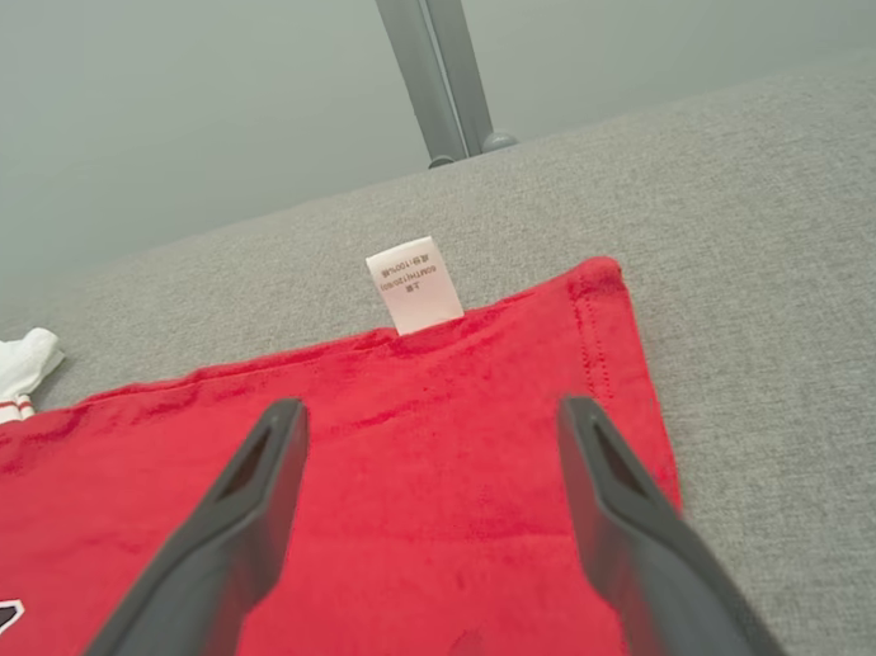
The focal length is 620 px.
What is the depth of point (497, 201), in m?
0.308
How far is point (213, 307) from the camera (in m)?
0.320
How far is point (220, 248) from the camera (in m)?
0.379
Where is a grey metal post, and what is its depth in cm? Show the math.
Position in the image: (422, 38)
Endpoints: (390, 40), (463, 15)
Apparent span = √((463 − 390)² + (40 − 15)²) = 77 px
Real span ≈ 6.8 cm
Distance = focal length × real span ÷ apparent span = 620 × 6.8 ÷ 77 = 54.8 cm
